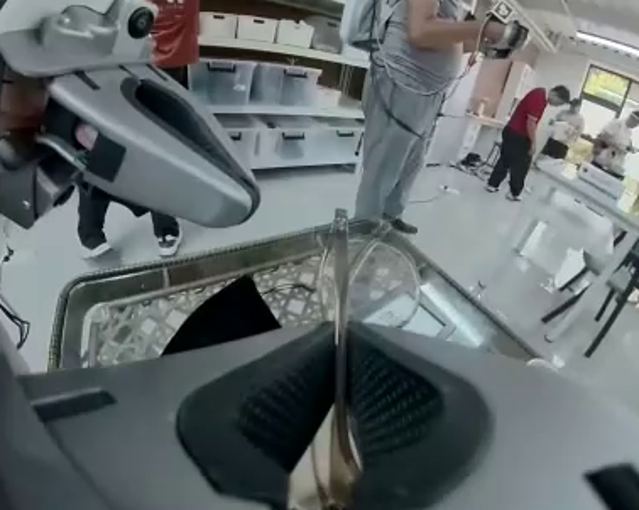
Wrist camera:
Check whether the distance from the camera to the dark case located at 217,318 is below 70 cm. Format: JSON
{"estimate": true}

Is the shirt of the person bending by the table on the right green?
Red

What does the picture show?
A robot gripper holds a thin, glasses-like object over a basket with a black item in it, while several people stand in a bright room with shelves and tables.

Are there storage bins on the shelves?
Yes

